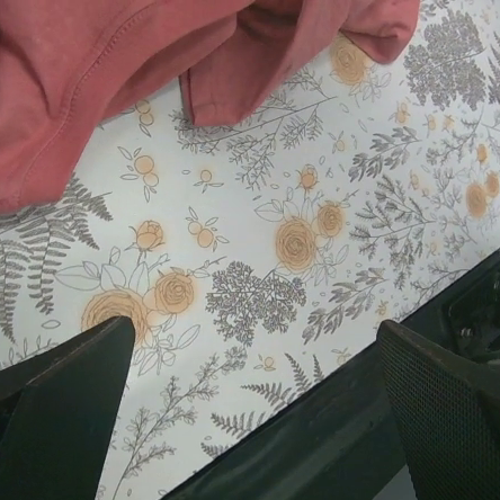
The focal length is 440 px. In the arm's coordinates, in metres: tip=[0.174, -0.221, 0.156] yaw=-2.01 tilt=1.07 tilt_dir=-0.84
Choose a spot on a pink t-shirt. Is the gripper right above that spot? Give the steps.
Pink t-shirt: at (12, 81)
Going straight down, the gripper lands at: (118, 317)
Gap right in the image ~ -0.066 m
Gap up in the image ~ 0.107 m
Image right, in the arm's axes = (cos(yaw), sin(yaw)) = (cos(-2.01), sin(-2.01)) = (-0.425, -0.905)
Image up, in the arm's axes = (-sin(yaw), cos(yaw)) = (0.905, -0.425)
Move = gap right * image right + gap up * image up = -0.066 * (-0.425, -0.905) + 0.107 * (0.905, -0.425) = (0.125, 0.014) m
Target = tip + move = (0.174, -0.221) + (0.125, 0.014) = (0.299, -0.207) m
Distance to move = sqrt(0.125**2 + 0.014**2) = 0.126 m
Lined up (within 0.02 m)? 0.126 >= 0.02, so no
